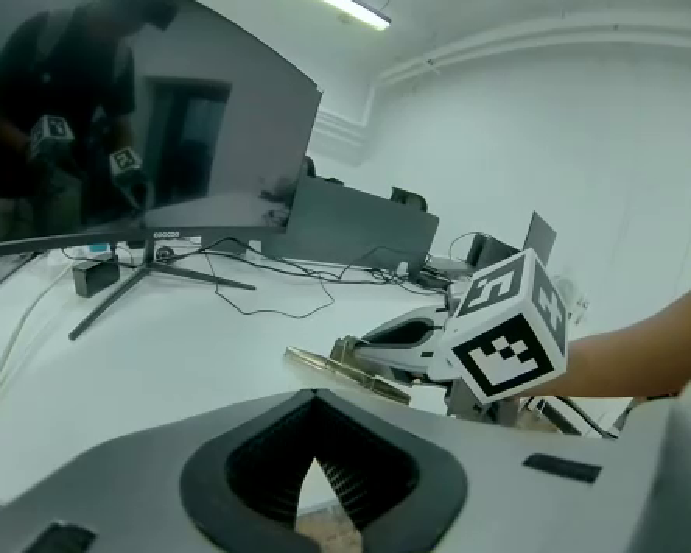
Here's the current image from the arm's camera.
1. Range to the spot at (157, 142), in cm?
23.9 cm
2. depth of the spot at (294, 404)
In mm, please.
91 mm
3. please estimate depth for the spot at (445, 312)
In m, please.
0.237 m
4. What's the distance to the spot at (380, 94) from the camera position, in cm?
317.7 cm
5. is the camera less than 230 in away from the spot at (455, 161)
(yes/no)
Yes
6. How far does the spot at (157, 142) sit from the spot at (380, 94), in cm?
407.3 cm
